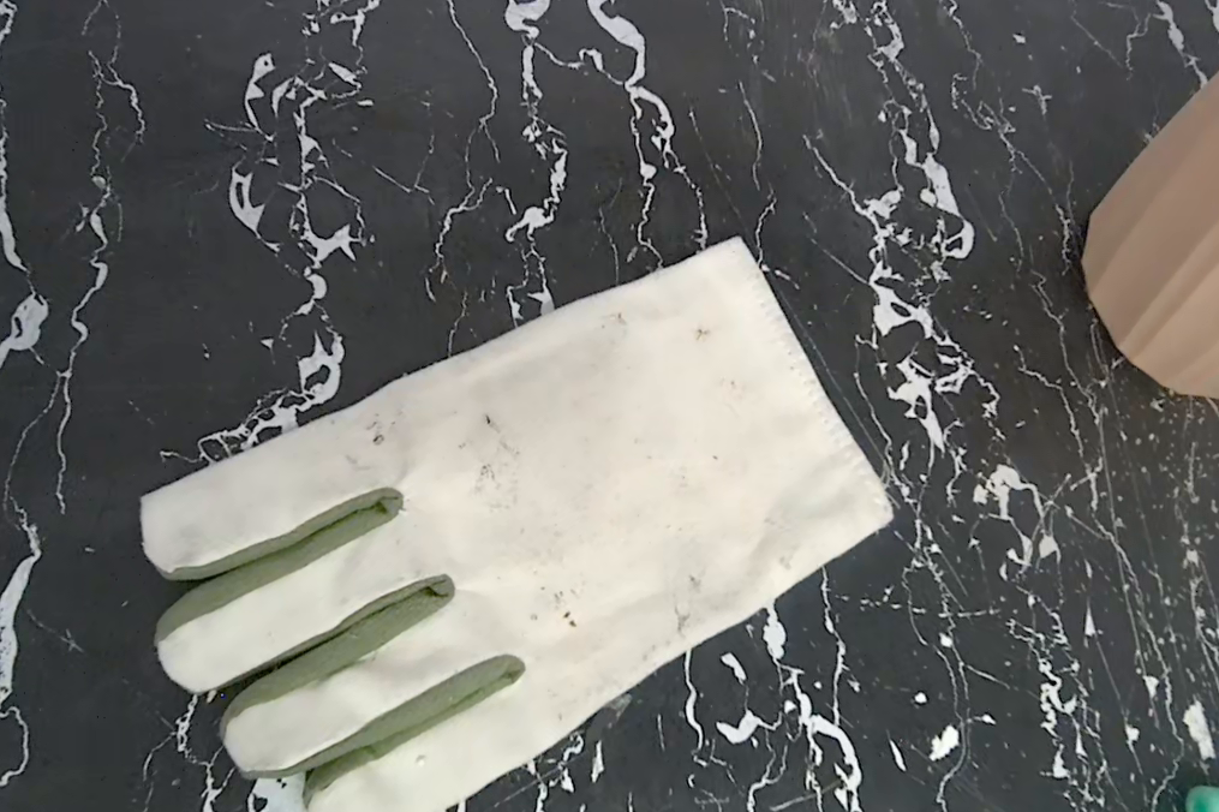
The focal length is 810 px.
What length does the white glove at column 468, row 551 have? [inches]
~9.4 in
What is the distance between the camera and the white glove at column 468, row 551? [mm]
~288 mm
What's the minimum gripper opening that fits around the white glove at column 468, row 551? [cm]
~13.3 cm
